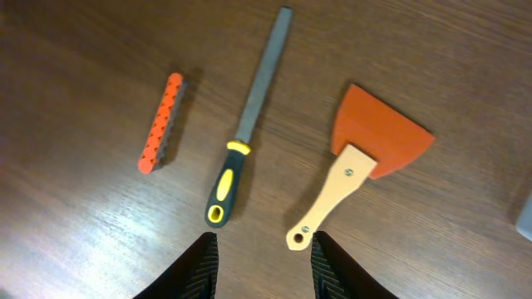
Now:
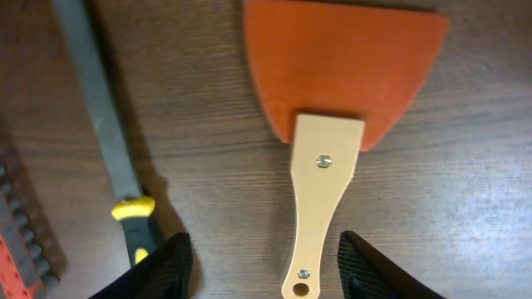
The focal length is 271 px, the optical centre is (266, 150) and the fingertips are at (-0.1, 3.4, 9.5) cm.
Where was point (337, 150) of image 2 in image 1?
[357, 170]
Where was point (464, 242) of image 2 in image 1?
[398, 262]
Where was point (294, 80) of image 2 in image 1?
[355, 128]
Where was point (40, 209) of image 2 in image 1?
[183, 124]
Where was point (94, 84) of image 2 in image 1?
[261, 81]
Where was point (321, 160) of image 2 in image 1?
[347, 171]
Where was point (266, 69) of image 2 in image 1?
[345, 117]
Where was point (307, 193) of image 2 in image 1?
[331, 184]
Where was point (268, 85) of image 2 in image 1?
[342, 124]
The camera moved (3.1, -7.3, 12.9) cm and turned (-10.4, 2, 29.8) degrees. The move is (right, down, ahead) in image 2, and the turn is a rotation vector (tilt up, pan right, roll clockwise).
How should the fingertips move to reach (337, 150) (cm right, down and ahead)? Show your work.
In image 1: (357, 170)
Lens distortion: small
Corrected for the turn = (357, 170) rotated by (10.4, -2, -29.8) degrees = (334, 77)
Shift in y = 77 - 150 = -73 px
Pixels from centre = 77 - 150 = -73 px
Depth = (focal length * move down - pixels from centre * move ahead) / shift = (271 * (-7.3) - (-73) * 12.9) / (-73) = (-1978.3 - (-941.7)) / (-73) = -1036.6 / (-73) = 14.2 cm
Right of the camera = (x - centre x) * depth / focal length = (337 - 266) * 14.2 / 271 = 3.7 cm
Down from the camera = (y - centre y) * depth / focal length = (150 - 150) * 14.2 / 271 = 0.0 cm
Offset = (right, down, depth) - fingertips = (3.7, 0.0, 14.2) - (-0.1, 3.4, 9.5) = (3.8, -3.4, 4.7) cm
Is that point where the fingertips would close? no
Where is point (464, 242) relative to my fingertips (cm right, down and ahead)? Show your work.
In image 1: (398, 262)
Lens distortion: small
Corrected for the turn = (398, 262) rotated by (10.4, -2, -29.8) degrees = (407, 136)
Shift in y = 136 - 242 = -106 px
Pixels from centre = 136 - 150 = -14 px
Depth = (focal length * move down - pixels from centre * move ahead) / shift = (271 * (-7.3) - (-14) * 12.9) / (-106) = (-1978.3 - (-180.6)) / (-106) = -1797.7 / (-106) = 17.0 cm
Right of the camera ~ 12.6 cm
Down from the camera ~ 5.8 cm
Offset = (right, down, depth) - fingertips = (12.6, 5.8, 17.0) - (-0.1, 3.4, 9.5) = (12.7, 2.4, 7.5) cm
Is that point where the fingertips would close? no
